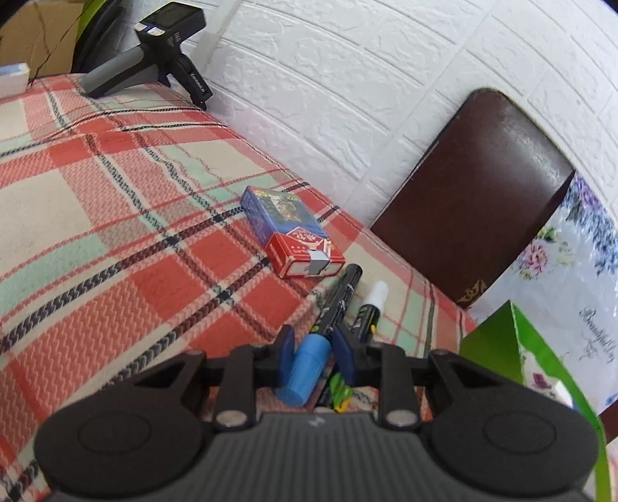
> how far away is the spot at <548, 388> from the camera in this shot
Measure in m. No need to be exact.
Roughly 0.14 m
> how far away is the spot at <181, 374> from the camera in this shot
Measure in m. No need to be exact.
Roughly 0.07 m
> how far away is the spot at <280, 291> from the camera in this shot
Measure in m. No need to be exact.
Roughly 0.18 m
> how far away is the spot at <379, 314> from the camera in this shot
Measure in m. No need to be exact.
Roughly 0.20 m
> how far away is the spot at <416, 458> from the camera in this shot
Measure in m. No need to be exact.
Roughly 0.04 m
